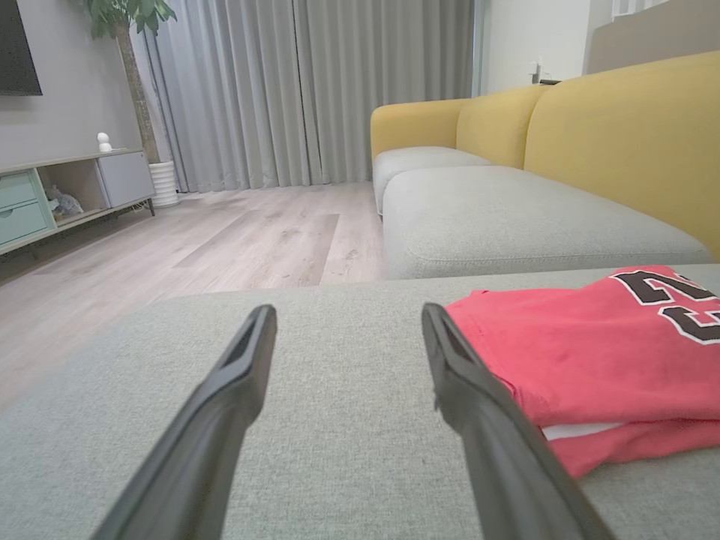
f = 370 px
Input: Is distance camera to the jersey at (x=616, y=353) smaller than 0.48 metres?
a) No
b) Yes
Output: b) Yes
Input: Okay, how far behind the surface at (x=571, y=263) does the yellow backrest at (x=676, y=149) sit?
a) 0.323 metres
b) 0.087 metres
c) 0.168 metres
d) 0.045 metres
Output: c) 0.168 metres
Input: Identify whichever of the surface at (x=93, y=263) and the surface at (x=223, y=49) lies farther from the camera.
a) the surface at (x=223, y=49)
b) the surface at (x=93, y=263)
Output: a) the surface at (x=223, y=49)
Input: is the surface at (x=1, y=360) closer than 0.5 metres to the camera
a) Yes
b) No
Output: b) No
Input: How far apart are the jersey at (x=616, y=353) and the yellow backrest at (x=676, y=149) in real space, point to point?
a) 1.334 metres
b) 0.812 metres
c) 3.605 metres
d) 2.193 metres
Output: b) 0.812 metres
